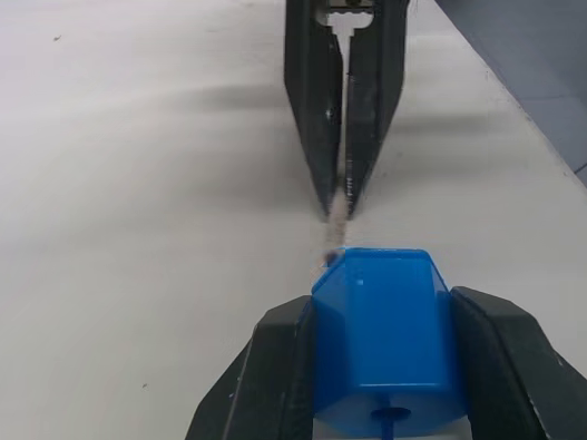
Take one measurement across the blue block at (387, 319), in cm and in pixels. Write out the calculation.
Actual size ~ 3.5 cm
Edges: (386, 250), (390, 417)
Apparent size = sqrt((390 - 386)**2 + (417 - 250)**2) = 167 px
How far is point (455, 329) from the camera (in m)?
0.090
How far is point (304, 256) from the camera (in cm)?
12.4
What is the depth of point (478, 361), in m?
0.078
